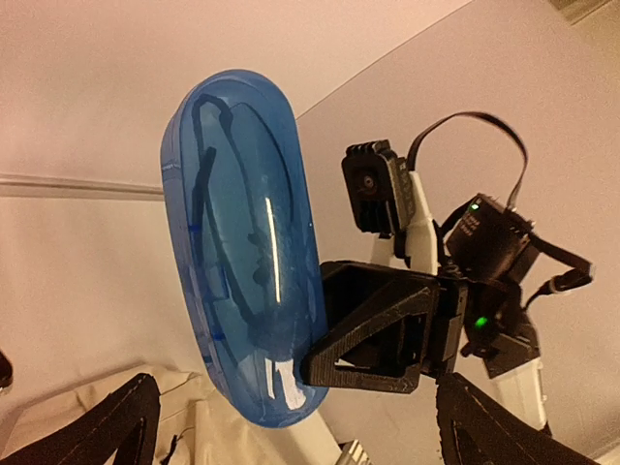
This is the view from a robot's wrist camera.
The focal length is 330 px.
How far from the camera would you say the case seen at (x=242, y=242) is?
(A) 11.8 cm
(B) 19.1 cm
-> A
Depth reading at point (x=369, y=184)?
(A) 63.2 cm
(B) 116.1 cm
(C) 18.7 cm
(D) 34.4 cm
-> C
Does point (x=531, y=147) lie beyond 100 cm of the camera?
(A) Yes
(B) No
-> B
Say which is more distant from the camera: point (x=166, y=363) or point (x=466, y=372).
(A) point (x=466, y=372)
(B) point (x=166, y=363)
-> A
